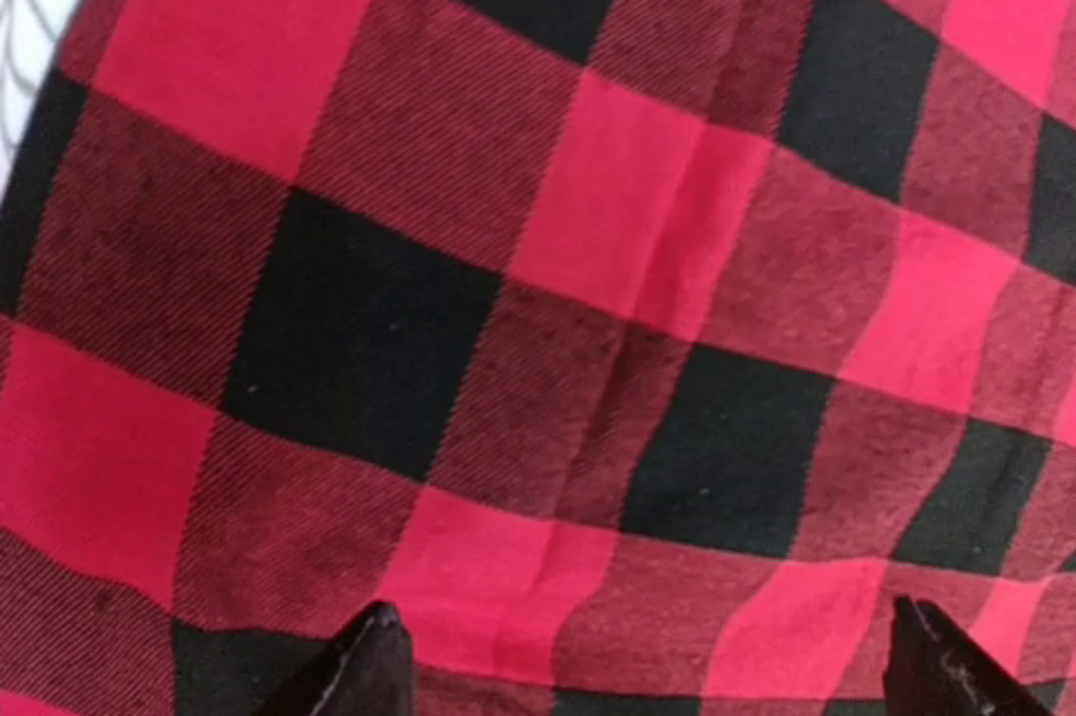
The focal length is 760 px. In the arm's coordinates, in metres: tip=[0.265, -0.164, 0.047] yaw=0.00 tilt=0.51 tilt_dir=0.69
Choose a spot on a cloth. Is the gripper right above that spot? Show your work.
Cloth: at (638, 204)
Where the gripper would land: (555, 509)
Gap right in the picture ~ 0.018 m
Gap up in the picture ~ 0.055 m
Picture right, in the arm's axes = (cos(yaw), sin(yaw)) = (cos(0.00), sin(0.00)) = (1.000, 0.000)
Picture up, in the arm's axes = (-sin(yaw), cos(yaw)) = (0.000, 1.000)
Move = gap right * picture right + gap up * picture up = 0.018 * (1.000, 0.000) + 0.055 * (0.000, 1.000) = (0.018, 0.055) m
New position = tip + move = (0.265, -0.164) + (0.018, 0.055) = (0.283, -0.109) m
Length of the move = sqrt(0.018**2 + 0.055**2) = 0.058 m
Lined up (within 0.02 m)? 0.058 >= 0.02, so no
